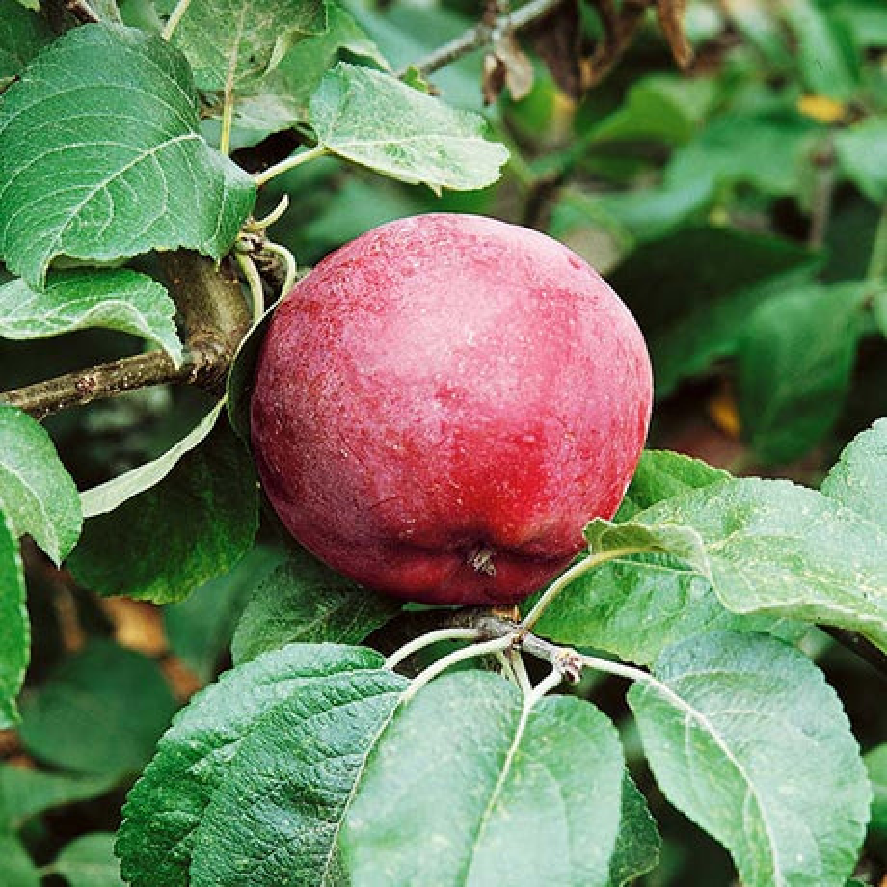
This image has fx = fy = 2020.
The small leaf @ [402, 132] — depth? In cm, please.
The camera is 40.0 centimeters from the small leaf @ [402, 132].
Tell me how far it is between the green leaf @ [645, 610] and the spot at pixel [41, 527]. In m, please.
Estimated: 0.117 meters.
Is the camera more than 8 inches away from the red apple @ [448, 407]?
Yes.
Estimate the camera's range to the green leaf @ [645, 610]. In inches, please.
The green leaf @ [645, 610] sits about 15.2 inches away.
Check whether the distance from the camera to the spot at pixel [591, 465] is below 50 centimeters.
Yes.
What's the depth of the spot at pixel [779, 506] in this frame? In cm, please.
35.3 centimeters.
